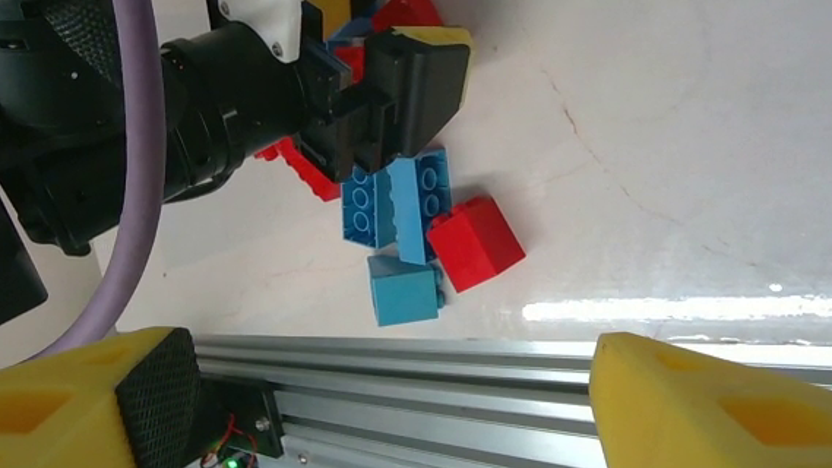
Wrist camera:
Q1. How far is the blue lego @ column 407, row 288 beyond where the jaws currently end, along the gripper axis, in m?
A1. 0.209 m.

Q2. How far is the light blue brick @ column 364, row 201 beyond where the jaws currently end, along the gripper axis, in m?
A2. 0.254 m.

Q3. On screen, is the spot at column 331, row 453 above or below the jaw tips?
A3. Below.

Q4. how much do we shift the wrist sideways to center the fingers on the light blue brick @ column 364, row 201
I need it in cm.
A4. Left: 1.6 cm.

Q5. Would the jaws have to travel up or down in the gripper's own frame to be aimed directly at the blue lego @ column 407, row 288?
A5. Down.

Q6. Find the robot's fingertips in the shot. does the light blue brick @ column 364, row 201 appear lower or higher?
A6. Higher.

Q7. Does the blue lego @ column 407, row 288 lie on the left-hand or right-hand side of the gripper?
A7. Right.

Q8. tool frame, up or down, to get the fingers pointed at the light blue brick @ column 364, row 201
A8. Down.

